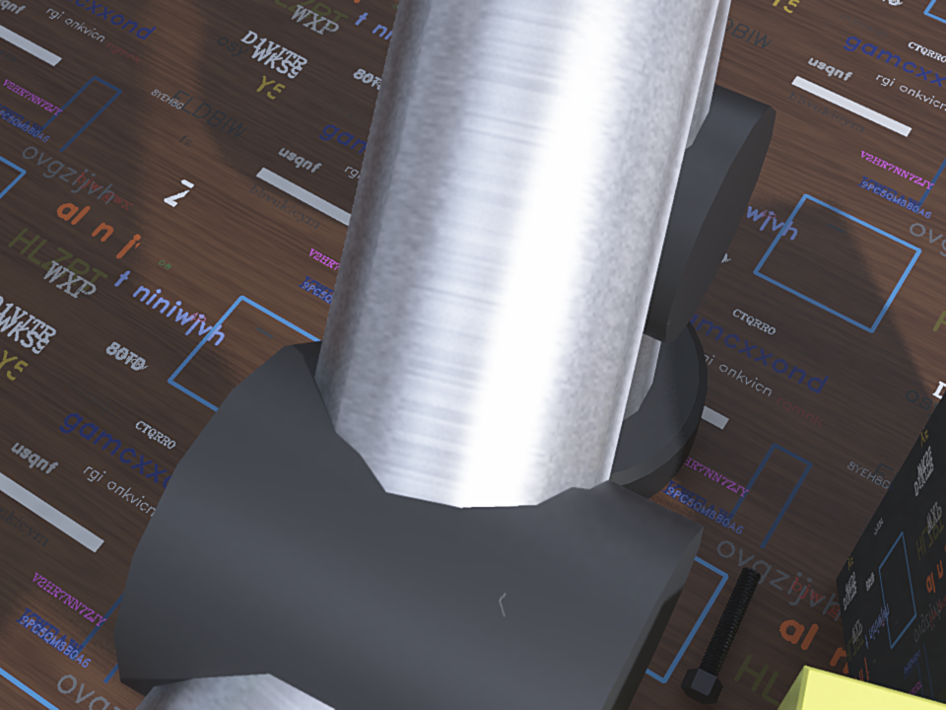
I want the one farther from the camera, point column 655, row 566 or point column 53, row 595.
Point column 53, row 595 is the farther one.
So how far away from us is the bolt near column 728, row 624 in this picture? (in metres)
The depth is 0.540 metres.
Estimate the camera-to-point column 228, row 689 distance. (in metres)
The depth is 0.257 metres.
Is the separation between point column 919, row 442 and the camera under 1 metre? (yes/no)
yes
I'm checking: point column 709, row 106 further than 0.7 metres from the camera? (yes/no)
no
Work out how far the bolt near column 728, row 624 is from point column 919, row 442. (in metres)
About 0.125 metres.
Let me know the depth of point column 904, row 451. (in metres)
Somewhere near 0.587 metres.
